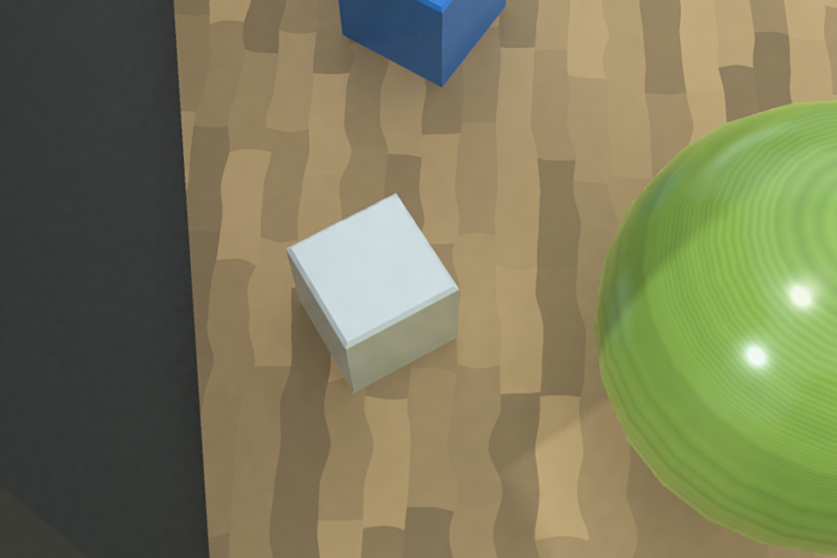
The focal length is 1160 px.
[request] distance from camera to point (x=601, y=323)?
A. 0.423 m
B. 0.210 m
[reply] B.
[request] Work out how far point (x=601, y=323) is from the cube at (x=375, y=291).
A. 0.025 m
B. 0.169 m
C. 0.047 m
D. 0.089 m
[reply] C.
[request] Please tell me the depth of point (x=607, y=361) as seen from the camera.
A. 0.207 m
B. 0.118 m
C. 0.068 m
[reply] A.
